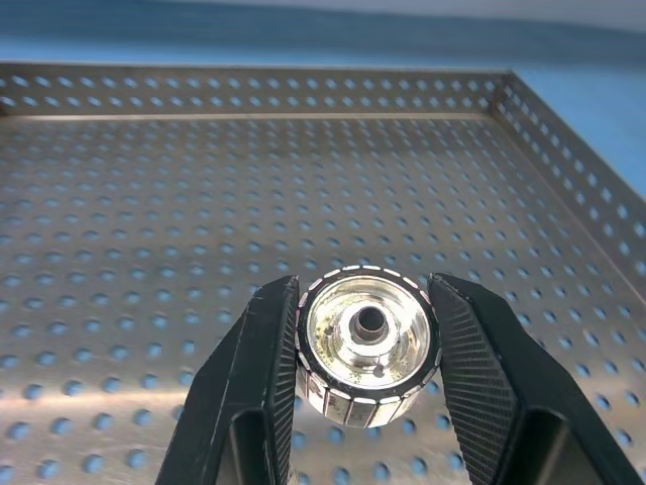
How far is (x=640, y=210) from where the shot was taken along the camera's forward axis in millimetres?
234

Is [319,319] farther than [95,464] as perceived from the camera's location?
No

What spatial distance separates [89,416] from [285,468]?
12.9 centimetres

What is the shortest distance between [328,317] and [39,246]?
0.656 feet

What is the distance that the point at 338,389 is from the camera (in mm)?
85

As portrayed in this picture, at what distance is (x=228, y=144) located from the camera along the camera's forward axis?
0.300m

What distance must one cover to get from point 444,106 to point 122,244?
27.9 cm

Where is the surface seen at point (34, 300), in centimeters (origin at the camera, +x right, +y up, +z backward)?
(-14.1, -2.9, -19.5)

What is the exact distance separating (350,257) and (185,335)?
0.102 metres

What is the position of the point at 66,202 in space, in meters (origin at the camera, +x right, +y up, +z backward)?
(-0.156, 0.025, -0.244)

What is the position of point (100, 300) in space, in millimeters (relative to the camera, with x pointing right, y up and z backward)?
(-110, -29, -199)

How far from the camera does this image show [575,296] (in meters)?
0.230

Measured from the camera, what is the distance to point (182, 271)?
0.713ft

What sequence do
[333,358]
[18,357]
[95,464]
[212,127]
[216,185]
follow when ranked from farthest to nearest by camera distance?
[212,127], [216,185], [18,357], [95,464], [333,358]

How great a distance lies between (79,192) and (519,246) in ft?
0.936

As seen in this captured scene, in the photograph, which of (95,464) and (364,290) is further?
(95,464)

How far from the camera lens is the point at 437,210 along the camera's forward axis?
0.275m

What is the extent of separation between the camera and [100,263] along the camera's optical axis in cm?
21.5

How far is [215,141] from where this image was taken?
301 mm

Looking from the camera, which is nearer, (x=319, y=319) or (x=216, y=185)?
(x=319, y=319)

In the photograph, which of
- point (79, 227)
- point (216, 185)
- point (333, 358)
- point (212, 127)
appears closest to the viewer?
point (333, 358)

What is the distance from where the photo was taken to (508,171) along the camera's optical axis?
0.309m

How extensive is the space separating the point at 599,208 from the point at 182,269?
26.5cm
